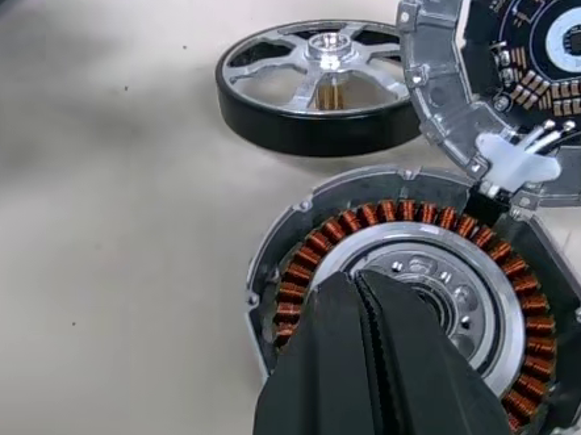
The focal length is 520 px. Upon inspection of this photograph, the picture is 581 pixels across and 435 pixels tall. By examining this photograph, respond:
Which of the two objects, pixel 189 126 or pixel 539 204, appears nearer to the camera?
pixel 539 204

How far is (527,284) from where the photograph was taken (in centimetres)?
14.7

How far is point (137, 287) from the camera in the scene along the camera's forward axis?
0.17 metres

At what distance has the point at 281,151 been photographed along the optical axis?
174 mm

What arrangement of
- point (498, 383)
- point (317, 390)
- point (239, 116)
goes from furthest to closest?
point (239, 116) → point (498, 383) → point (317, 390)

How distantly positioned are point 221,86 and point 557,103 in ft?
0.35

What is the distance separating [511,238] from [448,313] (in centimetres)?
3.5

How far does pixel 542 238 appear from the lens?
0.15m

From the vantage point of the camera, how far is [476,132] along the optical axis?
15.1 cm

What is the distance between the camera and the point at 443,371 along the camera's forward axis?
2.56 inches

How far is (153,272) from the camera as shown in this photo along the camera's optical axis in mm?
176

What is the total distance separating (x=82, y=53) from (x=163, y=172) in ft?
0.26

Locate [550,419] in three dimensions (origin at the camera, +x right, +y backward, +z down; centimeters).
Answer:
(6.5, -12.9, 5.1)

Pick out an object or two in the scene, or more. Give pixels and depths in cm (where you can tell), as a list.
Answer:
- lid [568, 53]: 13.2 cm
- rotor [322, 87]

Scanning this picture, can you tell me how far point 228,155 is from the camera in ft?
0.67

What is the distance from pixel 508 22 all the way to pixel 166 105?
0.441ft

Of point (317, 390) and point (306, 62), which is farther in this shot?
point (306, 62)

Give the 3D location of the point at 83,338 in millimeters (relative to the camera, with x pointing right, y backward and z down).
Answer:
(-66, -164, 39)
